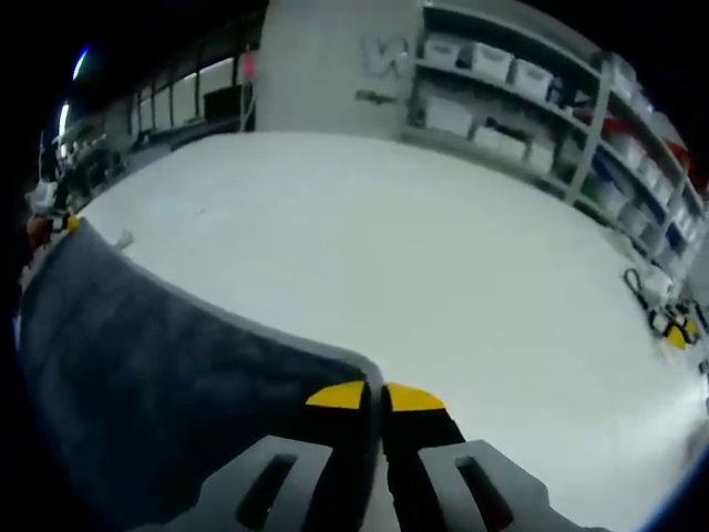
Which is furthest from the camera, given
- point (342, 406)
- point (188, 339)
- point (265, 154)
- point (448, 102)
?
point (448, 102)

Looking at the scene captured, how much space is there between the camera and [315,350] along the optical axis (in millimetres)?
131

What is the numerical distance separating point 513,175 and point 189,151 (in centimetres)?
256.4

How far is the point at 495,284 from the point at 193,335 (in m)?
0.254

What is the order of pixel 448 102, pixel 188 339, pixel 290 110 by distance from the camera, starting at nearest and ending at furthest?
pixel 188 339 → pixel 448 102 → pixel 290 110

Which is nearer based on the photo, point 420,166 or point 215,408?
point 215,408

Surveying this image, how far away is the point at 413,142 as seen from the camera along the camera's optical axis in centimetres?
197.2

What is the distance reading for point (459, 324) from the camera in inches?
6.36

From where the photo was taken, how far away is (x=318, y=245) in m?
0.208

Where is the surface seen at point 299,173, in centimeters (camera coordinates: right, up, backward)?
(-11.7, 17.0, -34.7)

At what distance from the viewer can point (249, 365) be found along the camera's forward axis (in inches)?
4.60

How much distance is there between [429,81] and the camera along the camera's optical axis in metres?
1.572

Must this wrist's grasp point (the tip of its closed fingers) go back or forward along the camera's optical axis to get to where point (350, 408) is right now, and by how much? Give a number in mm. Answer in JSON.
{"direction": "back", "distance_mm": 46}

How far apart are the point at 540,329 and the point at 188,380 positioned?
269mm

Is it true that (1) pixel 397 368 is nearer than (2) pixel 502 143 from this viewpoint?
Yes

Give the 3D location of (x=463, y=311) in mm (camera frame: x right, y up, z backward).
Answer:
(72, -27, -171)

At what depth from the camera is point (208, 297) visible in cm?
14.8

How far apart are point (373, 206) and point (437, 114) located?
181.8cm

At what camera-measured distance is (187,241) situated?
19.3cm

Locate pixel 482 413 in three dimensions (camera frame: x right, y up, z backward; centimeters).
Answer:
(6.7, -8.2, -11.1)

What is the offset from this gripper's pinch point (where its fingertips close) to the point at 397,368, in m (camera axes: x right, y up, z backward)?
(0.005, 0.000, -0.004)

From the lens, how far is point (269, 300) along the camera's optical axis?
6.14 inches

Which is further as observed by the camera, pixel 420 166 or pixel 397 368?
pixel 420 166

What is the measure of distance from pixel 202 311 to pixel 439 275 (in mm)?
194

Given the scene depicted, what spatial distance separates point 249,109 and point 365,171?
2.493 meters

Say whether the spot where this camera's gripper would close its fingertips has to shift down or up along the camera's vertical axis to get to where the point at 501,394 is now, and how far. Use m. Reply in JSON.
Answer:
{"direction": "down", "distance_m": 0.021}

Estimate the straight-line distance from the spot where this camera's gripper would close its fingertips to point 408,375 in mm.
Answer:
12
